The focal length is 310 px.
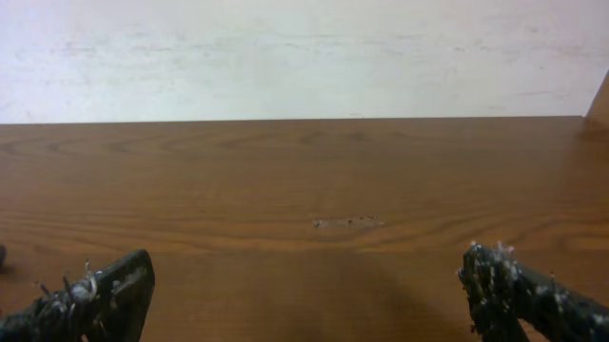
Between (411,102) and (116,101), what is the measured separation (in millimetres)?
558

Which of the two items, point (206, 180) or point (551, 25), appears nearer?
point (206, 180)

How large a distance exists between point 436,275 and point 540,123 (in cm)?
45.1

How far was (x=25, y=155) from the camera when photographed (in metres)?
0.506

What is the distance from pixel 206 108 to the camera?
58.8 centimetres

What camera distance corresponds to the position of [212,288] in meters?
0.282

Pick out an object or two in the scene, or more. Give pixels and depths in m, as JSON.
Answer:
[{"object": "small pale scuff", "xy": [347, 223], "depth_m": 0.352}]

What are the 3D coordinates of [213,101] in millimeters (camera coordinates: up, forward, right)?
(129, 580, -166)

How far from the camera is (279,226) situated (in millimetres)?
350

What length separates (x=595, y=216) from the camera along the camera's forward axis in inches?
13.84

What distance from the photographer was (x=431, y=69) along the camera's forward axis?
54.5cm

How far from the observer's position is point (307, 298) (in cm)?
27.1

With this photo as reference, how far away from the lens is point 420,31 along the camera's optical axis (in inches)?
20.24

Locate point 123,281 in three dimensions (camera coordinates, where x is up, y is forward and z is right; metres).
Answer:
(-0.030, 0.082, -0.048)

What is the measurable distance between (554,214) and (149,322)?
1.443 feet

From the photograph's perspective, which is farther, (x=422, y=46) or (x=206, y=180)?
(x=422, y=46)

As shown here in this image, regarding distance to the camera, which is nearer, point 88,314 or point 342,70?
point 88,314

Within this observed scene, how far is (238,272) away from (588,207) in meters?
0.412
